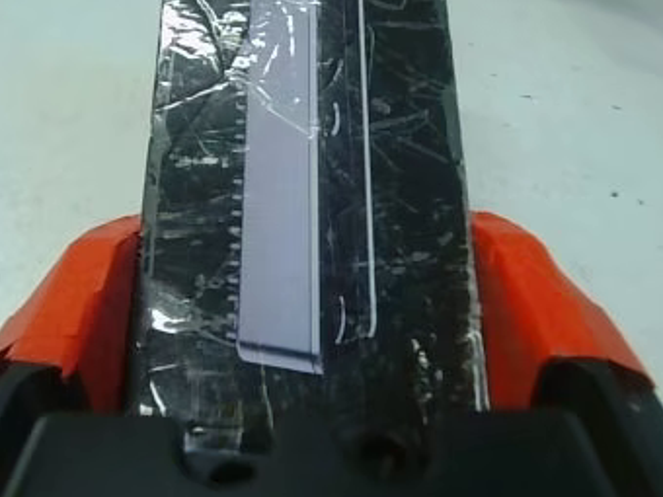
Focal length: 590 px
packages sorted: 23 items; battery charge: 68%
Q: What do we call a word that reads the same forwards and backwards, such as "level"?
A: A word that reads the same in both directions is called a palindrome.
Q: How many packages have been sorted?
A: 23 items
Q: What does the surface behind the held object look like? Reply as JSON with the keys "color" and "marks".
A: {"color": "off-white", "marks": "a few small dark specks"}
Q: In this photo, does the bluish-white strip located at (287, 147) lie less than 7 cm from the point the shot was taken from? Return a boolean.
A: false
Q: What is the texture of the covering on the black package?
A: Shiny, wrinkled clear film
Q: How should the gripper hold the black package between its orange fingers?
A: Grip it evenly on both sides, firmly enough not to slip but without crushing it.
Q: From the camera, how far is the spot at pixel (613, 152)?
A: 20.0 cm
